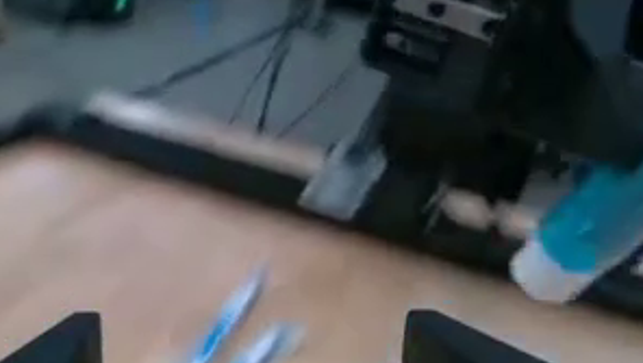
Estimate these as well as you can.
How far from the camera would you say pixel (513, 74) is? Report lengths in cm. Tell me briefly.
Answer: The estimated depth of pixel (513, 74) from the camera is 25.3 centimeters.
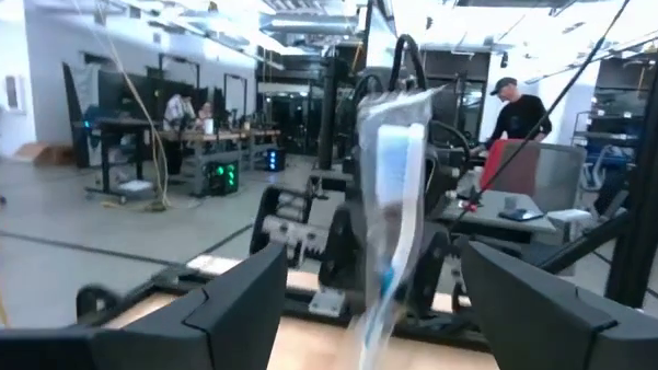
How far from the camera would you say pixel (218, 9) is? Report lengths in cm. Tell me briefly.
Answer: The estimated depth of pixel (218, 9) from the camera is 521.9 centimeters.
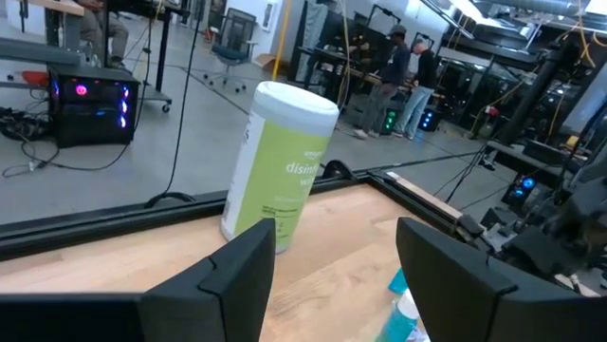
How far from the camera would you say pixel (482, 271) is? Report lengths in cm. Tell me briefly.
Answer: The estimated depth of pixel (482, 271) from the camera is 6.7 centimeters.
